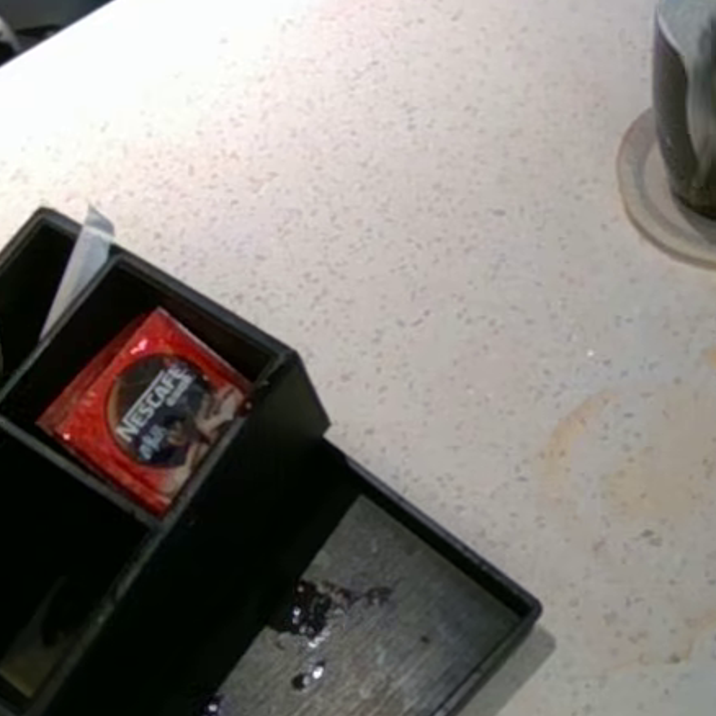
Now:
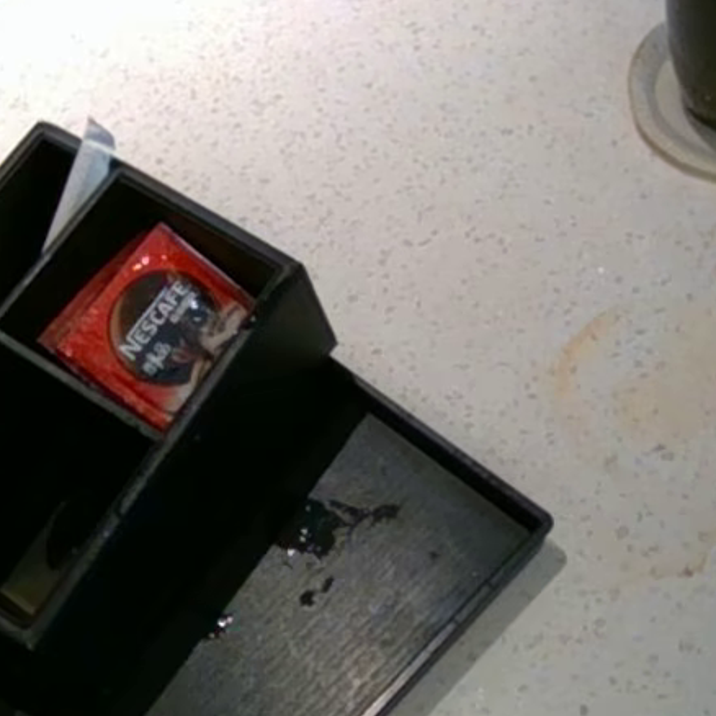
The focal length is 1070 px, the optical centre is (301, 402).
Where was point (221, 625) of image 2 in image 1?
[213, 707]
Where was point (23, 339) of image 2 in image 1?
[21, 422]
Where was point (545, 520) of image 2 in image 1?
[534, 605]
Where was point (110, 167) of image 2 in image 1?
[109, 253]
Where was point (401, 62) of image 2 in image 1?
[395, 142]
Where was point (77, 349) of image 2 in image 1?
[75, 431]
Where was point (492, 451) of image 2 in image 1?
[483, 534]
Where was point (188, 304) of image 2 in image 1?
[185, 388]
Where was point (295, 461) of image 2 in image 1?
[288, 542]
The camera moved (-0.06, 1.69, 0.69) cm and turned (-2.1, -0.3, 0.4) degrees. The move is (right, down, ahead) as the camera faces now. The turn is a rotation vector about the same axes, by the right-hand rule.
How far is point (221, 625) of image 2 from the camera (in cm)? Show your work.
Match in image 1: (213, 707)
Lens distortion: small
With the camera's turn undone = (213, 707) rotated by (2.1, 0.3, -0.4) degrees = (221, 665)
Parallax in y = 665 − 625 = 40 px
Pixels from centre = 665 − 402 = 263 px
Depth = (focal length × move down − pixels from centre × move ahead) / parallax = (1070 × 1.69 − 263 × 0.69) / 40 = (1808.3 − 181.47) / 40 = 1626.83 / 40 = 40.7 cm
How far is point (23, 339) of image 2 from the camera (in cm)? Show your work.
Match in image 1: (21, 422)
Lens distortion: small
With the camera's turn undone = (21, 422) rotated by (2.1, 0.3, -0.4) degrees = (27, 385)
Parallax in y = 385 − 339 = 46 px
Pixels from centre = 385 − 402 = -17 px
Depth = (focal length × move down − pixels from centre × move ahead) / parallax = (1070 × 1.69 − (-17) × 0.69) / 46 = (1808.3 − (-11.73)) / 46 = 1820.03 / 46 = 39.6 cm
